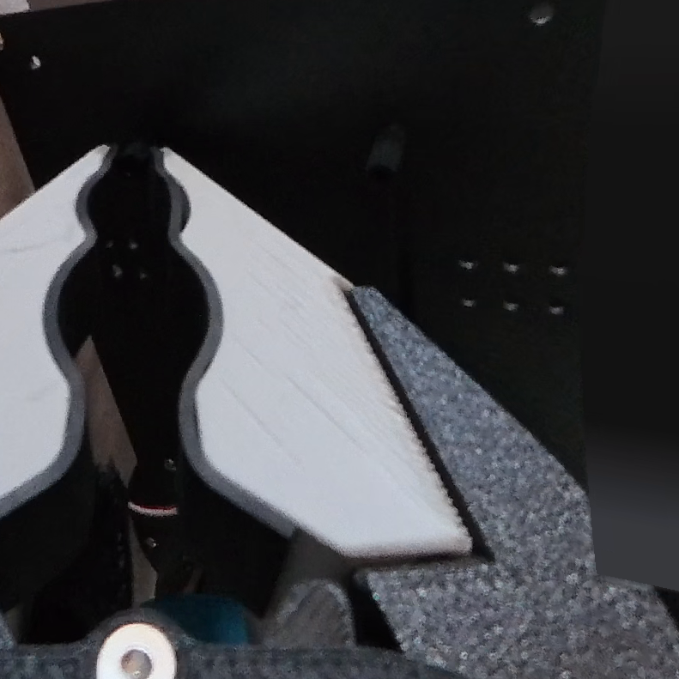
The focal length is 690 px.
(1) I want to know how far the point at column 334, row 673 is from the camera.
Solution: Somewhere near 0.06 meters.
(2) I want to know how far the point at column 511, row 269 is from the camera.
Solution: Somewhere near 0.15 meters.
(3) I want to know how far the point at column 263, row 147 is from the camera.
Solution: Somewhere near 0.14 meters.
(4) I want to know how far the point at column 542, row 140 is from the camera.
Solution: Somewhere near 0.13 meters.
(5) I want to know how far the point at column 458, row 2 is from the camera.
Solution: Somewhere near 0.12 meters.
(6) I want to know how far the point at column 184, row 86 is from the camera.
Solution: Somewhere near 0.13 meters.
